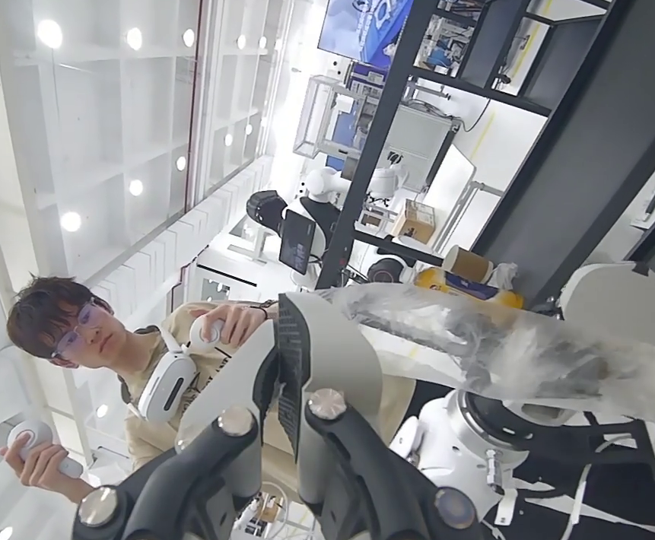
Using depth, how far is the surface at (538, 61) from the surface at (342, 429)?
Answer: Somewhere around 193.7 cm.
The surface at (602, 478) and the surface at (342, 429): which one is nearer to the camera?
Answer: Should be the surface at (342, 429).
How far does the surface at (480, 58) sit from the surface at (386, 268)?
Answer: Approximately 81.3 cm.
Let me know the depth of the surface at (386, 268).
Answer: The camera is 129.1 cm from the surface at (386, 268).
Say the depth of the surface at (115, 501).
Answer: The depth is 6.2 cm.
Range to the surface at (538, 61)?
Answer: Around 157.1 cm.
the depth at the surface at (480, 58)?
Answer: The camera is 134.5 cm from the surface at (480, 58).
